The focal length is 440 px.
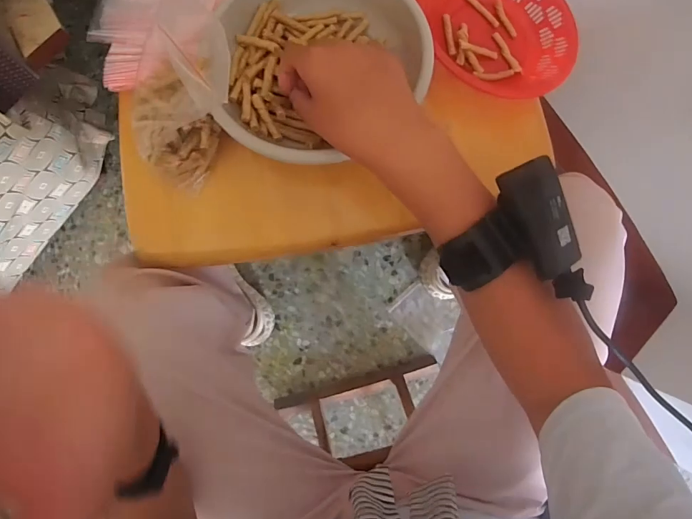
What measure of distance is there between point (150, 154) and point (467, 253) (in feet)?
0.898

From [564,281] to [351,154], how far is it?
16.2cm

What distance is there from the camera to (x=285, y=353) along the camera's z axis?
829 millimetres

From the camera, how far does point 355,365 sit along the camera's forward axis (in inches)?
32.47

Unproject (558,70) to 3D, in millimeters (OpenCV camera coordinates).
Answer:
(202, -177, 355)

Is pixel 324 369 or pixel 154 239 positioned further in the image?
pixel 324 369

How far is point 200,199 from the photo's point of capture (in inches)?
15.11

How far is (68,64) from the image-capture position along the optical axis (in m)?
0.685

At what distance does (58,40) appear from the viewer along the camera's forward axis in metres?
0.378

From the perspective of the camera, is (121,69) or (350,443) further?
(350,443)

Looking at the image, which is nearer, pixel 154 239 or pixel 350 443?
pixel 154 239

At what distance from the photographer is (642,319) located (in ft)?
2.128

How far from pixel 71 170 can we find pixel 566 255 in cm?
74.3

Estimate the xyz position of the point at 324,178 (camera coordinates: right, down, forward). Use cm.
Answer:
(-2.0, -7.3, 39.1)

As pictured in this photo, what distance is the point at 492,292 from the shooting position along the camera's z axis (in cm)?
26.6

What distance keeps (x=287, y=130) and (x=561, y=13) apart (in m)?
0.302

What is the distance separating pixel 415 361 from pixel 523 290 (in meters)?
0.593

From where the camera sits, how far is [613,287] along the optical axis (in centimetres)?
31.9

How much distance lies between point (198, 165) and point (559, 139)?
0.601 meters

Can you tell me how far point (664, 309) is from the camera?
66.8 centimetres

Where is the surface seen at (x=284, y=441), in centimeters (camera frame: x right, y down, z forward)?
(-5.8, 16.9, 38.0)
